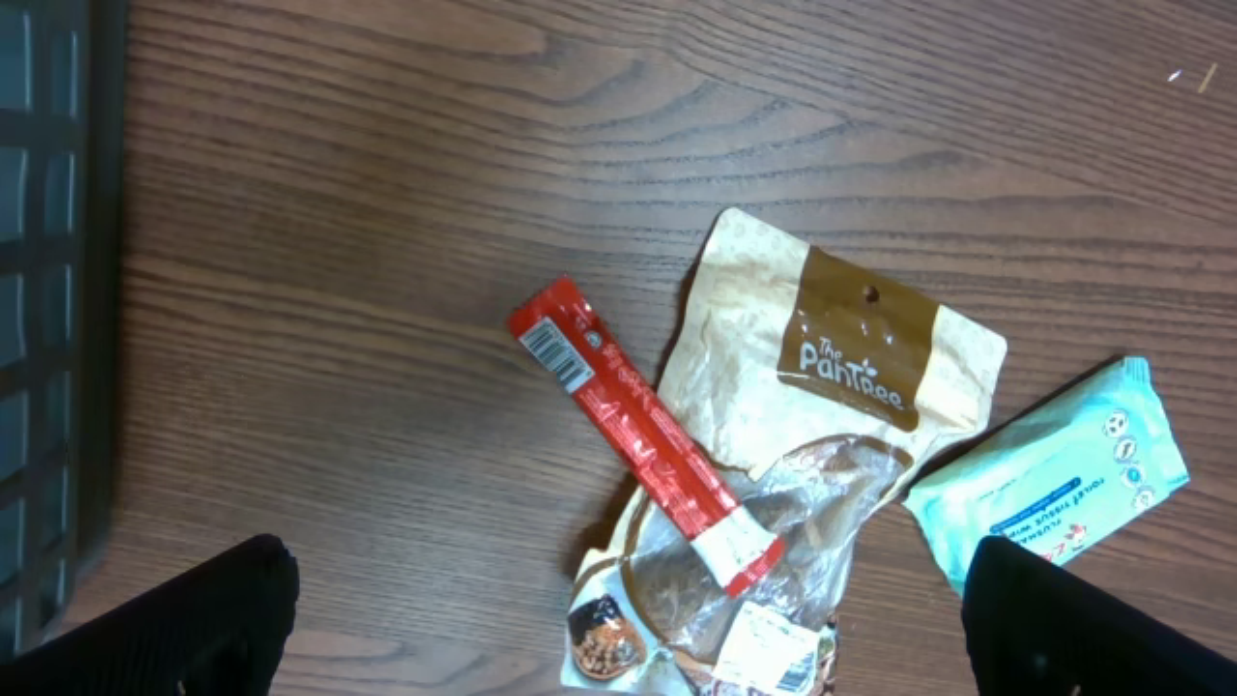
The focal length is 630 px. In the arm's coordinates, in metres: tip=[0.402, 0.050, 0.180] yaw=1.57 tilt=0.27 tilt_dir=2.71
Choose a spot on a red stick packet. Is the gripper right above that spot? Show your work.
Red stick packet: pixel (555, 325)
Where the gripper would land: (571, 343)
Error right in the image ≈ -0.006 m
Error up in the image ≈ 0.007 m
Image right, in the arm's axes = (cos(yaw), sin(yaw)) = (cos(1.57), sin(1.57)) = (0.001, 1.000)
Image up, in the arm's axes = (-sin(yaw), cos(yaw)) = (-1.000, 0.001)
Move = error right * image right + error up * image up = -0.006 * (0.001, 1.000) + 0.007 * (-1.000, 0.001) = (-0.007, -0.006) m
Goal = tip + move = (0.402, 0.050) + (-0.007, -0.006) = (0.395, 0.044) m
Distance to move = sqrt((-0.007)^2 + (-0.006)^2) = 0.009 m
Lined up (within 0.02 m)? 0.009 < 0.02, so yes
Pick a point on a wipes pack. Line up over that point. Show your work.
Wipes pack: pixel (1079, 464)
Where the gripper would land: (571, 343)
Error right in the image ≈ 0.240 m
Error up in the image ≈ -0.060 m
Image right, in the arm's axes = (cos(yaw), sin(yaw)) = (cos(1.57), sin(1.57)) = (0.001, 1.000)
Image up, in the arm's axes = (-sin(yaw), cos(yaw)) = (-1.000, 0.001)
Move = error right * image right + error up * image up = 0.240 * (0.001, 1.000) + (-0.060) * (-1.000, 0.001) = (0.060, 0.240) m
Goal = tip + move = (0.402, 0.050) + (0.060, 0.240) = (0.462, 0.290) m
Distance to move = sqrt(0.060^2 + 0.240^2) = 0.247 m
Lined up to begin with (within 0.02 m)? 0.247 >= 0.02, so no
